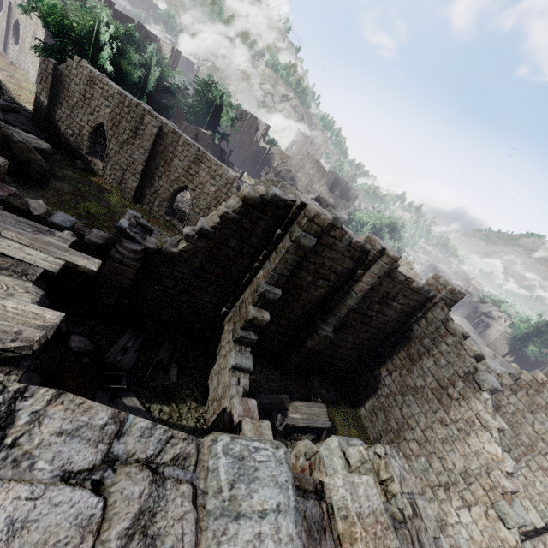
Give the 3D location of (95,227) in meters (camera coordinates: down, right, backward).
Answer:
(-2.75, -10.52, -16.14)

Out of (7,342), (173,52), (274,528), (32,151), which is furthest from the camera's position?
(173,52)

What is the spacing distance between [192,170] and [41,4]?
19.6 metres

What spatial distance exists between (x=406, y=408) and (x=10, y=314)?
15.2 meters

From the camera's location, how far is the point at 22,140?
15.4 metres

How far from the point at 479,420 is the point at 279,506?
42.3ft

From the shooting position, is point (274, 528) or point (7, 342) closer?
point (274, 528)

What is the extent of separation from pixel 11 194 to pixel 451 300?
18914mm

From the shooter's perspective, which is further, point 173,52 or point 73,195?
point 173,52

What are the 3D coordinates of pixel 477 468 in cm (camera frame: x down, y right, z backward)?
(734, 767, -1033)

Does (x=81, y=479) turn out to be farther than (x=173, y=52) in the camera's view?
No

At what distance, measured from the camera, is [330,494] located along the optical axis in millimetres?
2531

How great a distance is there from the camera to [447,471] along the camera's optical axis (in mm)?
11055

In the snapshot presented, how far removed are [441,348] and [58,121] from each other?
30995 millimetres

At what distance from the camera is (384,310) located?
14.3 metres

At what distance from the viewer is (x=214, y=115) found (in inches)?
1693

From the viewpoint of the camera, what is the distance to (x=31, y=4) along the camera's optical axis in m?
21.9

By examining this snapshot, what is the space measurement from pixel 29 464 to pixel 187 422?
990 cm

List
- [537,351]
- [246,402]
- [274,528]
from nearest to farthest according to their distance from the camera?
[274,528] → [246,402] → [537,351]

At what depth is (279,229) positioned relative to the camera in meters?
10.5

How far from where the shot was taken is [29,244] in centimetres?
431

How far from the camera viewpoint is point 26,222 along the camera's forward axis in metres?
4.72

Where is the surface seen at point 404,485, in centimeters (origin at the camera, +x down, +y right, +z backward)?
(308, 190, -399)
